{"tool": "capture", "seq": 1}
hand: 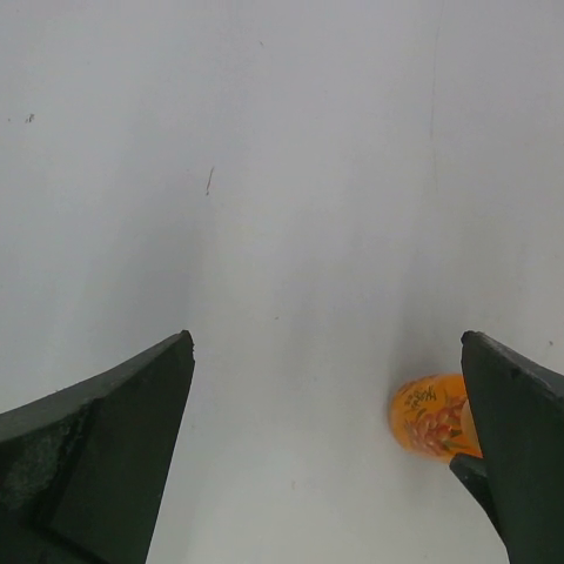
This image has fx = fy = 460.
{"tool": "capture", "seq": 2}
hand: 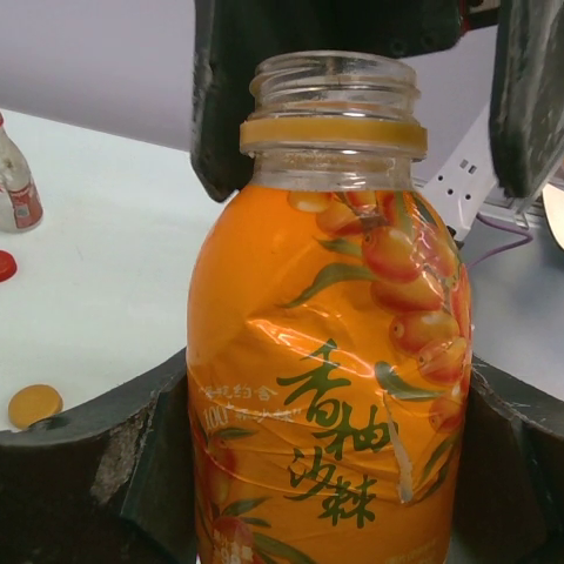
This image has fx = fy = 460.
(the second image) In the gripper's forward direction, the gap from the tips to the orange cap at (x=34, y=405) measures 0.092 m.
